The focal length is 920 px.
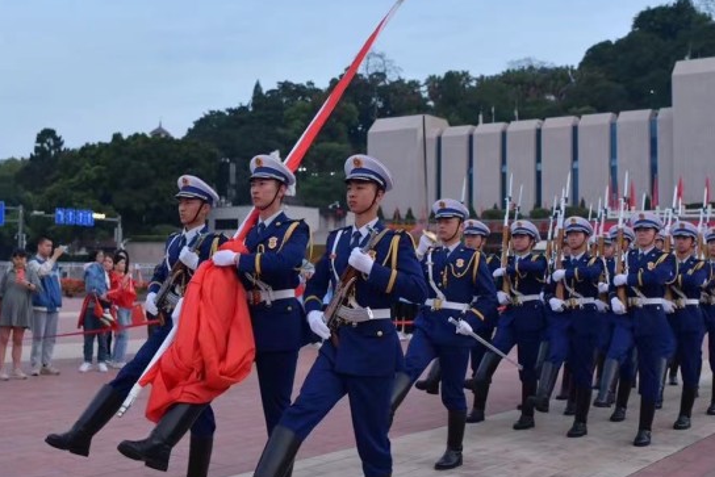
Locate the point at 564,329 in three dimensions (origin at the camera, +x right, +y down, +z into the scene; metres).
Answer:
(1.98, 0.86, 8.98)

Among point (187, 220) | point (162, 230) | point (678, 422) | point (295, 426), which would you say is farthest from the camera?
point (162, 230)

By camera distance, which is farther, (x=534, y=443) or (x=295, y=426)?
(x=534, y=443)

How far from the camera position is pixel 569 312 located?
8956 millimetres

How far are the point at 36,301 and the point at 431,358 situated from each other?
7243mm

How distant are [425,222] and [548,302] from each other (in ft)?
6.15

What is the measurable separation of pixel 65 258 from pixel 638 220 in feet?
170

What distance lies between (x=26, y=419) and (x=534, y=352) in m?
4.92

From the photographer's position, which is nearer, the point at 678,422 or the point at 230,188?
the point at 678,422

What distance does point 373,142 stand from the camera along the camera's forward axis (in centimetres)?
6325

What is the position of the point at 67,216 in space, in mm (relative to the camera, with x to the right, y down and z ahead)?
(-16601, -1273, 51765)

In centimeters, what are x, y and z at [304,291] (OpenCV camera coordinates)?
(-31, 30, 533)

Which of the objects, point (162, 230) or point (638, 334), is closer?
point (638, 334)

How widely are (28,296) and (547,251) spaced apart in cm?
669

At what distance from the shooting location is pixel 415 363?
7001 millimetres

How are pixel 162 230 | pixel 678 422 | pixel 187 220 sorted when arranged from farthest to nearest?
pixel 162 230 → pixel 678 422 → pixel 187 220

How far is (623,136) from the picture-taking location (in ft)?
187

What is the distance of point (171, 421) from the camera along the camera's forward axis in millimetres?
4735

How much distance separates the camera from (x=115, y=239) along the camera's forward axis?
59353 mm

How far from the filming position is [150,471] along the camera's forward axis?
6.45m

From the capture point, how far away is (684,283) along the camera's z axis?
349 inches

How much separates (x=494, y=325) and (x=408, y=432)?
4.47 feet

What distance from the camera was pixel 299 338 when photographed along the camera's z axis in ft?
17.4
